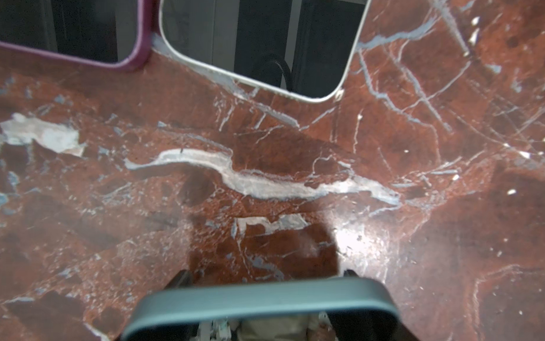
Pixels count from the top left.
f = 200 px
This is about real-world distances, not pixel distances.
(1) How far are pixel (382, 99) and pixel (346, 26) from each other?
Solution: 3.2 centimetres.
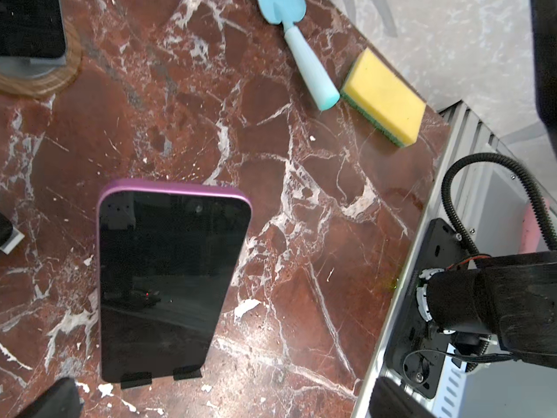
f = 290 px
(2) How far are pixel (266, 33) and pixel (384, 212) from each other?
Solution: 25.3 centimetres.
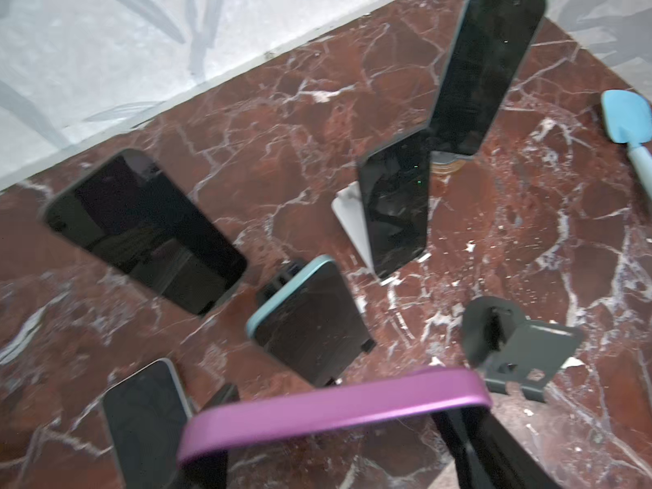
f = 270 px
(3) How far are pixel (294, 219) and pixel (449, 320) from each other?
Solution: 21.8 centimetres.
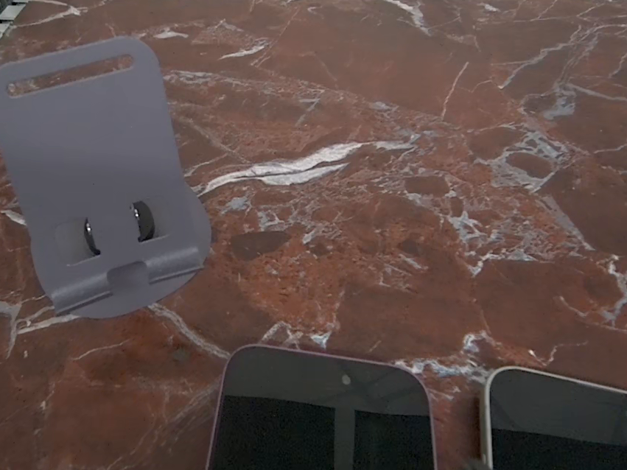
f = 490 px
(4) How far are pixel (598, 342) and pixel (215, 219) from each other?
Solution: 15.9 centimetres.
